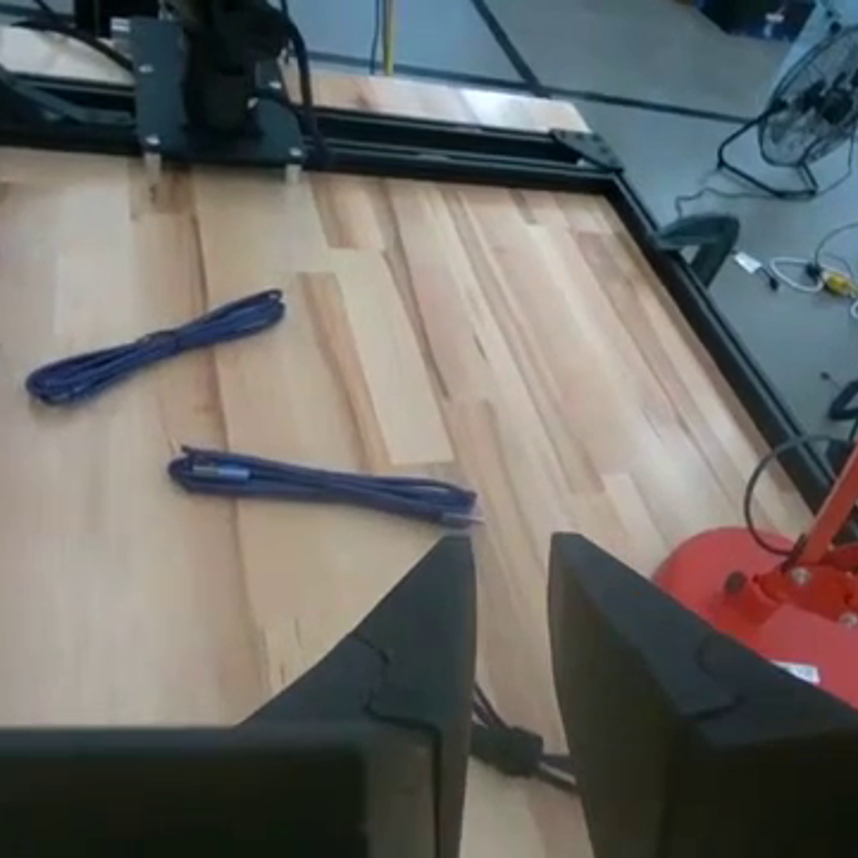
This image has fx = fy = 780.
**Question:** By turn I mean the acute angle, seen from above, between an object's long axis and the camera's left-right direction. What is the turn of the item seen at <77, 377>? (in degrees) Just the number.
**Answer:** 44

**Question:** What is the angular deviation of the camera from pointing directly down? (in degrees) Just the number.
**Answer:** 43

